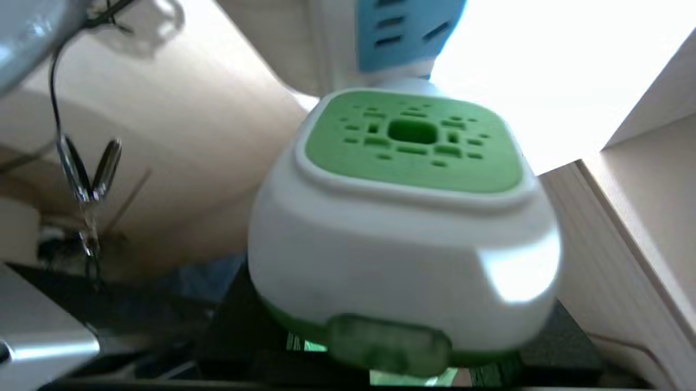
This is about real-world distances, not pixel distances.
range the spot at (665,256) to the spot at (657,201): 4.6 centimeters
camera depth of the spot at (665,256): 28.0 centimeters
camera depth of the spot at (657,201): 29.3 centimeters
distance from camera to the spot at (672,245): 28.0 centimeters
